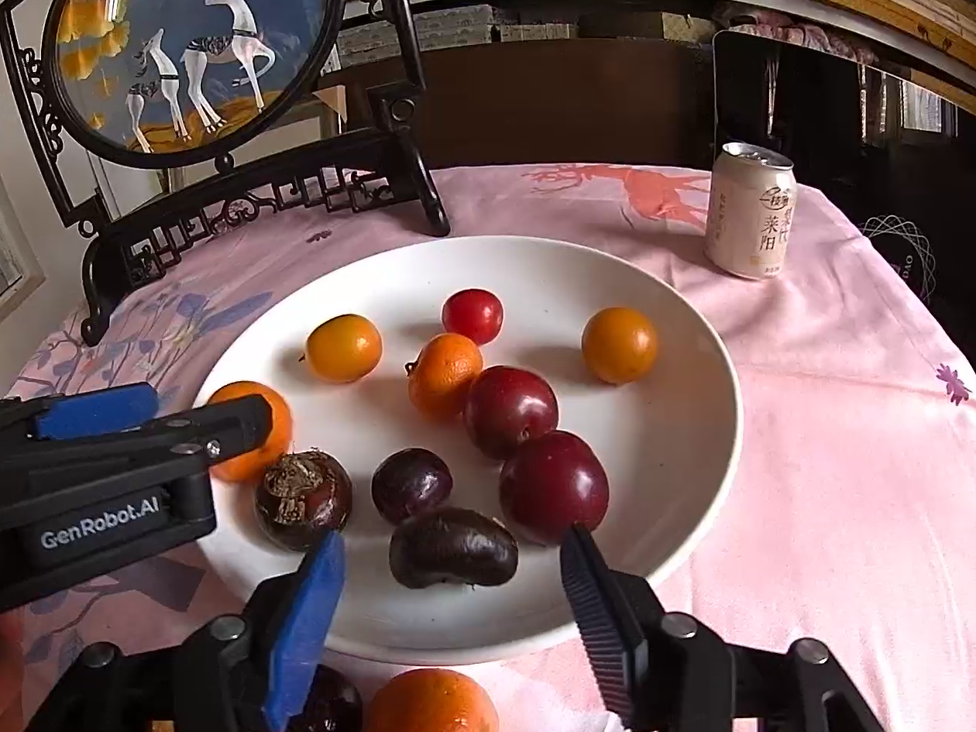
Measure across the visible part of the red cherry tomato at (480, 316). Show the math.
Physical span ≈ 3.2 cm
Edges: (446, 302), (501, 325)
Apparent span = √((501 - 446)² + (325 - 302)²) = 60 px
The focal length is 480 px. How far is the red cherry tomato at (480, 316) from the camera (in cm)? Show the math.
Depth = focal length × physical span / apparent span = 480 × 3.2 / 60 = 25.6 cm
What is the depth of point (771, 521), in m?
0.16
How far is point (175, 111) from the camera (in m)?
0.32
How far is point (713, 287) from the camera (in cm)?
28.2
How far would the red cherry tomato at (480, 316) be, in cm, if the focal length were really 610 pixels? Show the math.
Depth = focal length × physical span / apparent span = 610 × 3.2 / 60 = 32.5 cm
